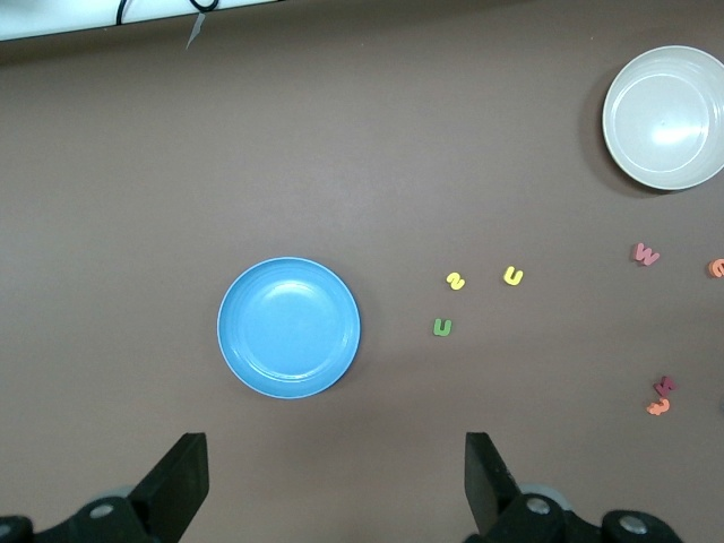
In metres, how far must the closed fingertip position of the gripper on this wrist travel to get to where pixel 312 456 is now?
0.52

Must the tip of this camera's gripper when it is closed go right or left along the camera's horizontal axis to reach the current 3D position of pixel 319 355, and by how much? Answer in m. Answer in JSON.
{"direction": "left", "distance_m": 0.055}

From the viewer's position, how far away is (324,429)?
639mm

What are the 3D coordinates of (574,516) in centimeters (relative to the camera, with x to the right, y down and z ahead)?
(5.0, 5.8, 10.5)

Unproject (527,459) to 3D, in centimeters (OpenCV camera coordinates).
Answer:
(24.0, 27.1, 64.5)

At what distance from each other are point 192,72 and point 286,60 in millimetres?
134

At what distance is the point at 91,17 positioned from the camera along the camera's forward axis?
604 millimetres

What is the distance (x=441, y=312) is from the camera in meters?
0.63

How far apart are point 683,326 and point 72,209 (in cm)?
90.3

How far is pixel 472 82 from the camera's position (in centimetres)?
62.0

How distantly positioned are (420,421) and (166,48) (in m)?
0.65

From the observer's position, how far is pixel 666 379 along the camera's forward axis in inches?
25.14

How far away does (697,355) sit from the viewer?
0.64 m

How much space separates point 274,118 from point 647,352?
25.23 inches

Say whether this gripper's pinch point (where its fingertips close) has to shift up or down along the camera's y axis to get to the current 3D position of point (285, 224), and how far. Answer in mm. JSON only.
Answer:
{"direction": "up", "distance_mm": 136}

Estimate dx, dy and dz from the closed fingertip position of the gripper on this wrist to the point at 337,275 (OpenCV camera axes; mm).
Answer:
(-29, -64, 465)

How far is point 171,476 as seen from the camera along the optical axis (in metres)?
0.12

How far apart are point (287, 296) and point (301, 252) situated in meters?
0.07

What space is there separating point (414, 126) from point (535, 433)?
0.48 meters

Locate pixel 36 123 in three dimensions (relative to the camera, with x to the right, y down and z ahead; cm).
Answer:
(-46.5, -21.6, 61.5)

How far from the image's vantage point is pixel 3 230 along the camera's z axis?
0.62 meters

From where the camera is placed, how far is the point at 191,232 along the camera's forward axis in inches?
24.57
